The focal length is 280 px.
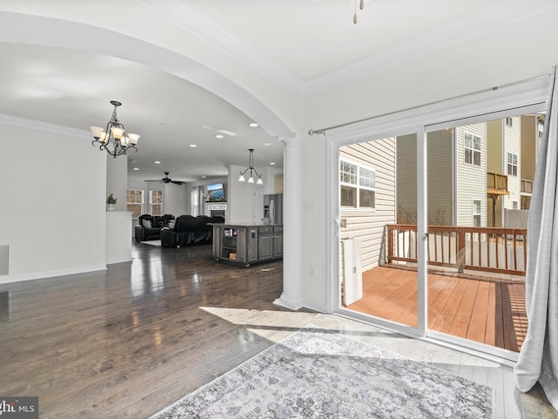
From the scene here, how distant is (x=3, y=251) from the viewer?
4.71 meters

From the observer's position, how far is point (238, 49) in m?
2.67

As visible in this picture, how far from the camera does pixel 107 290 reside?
4229 millimetres

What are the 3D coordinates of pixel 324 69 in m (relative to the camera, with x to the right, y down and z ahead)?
(0.50, -1.55, 3.08)

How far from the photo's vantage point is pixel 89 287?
444cm

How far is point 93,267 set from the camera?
5.66m

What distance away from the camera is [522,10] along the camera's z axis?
2.07 metres

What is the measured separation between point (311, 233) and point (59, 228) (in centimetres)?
482

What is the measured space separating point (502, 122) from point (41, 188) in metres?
6.70

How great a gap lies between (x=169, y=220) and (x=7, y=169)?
7.39 m

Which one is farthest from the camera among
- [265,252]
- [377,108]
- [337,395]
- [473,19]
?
[265,252]

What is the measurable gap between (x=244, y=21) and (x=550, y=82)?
2293mm

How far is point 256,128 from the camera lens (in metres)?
5.24

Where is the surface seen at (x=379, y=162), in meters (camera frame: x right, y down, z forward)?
(1.10, -0.52, 3.06)

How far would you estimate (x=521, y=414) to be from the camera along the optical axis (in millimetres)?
1615

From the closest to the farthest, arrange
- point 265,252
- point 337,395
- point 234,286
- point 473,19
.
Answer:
point 337,395 → point 473,19 → point 234,286 → point 265,252

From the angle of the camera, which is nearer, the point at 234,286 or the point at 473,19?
the point at 473,19

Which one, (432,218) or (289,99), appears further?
(289,99)

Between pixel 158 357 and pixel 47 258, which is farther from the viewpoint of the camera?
pixel 47 258

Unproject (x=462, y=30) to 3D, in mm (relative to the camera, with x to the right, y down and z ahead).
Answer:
(1547, -1503, 2326)

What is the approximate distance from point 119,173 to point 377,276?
6.79 meters

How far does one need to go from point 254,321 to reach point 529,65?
328cm

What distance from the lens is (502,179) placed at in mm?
2329
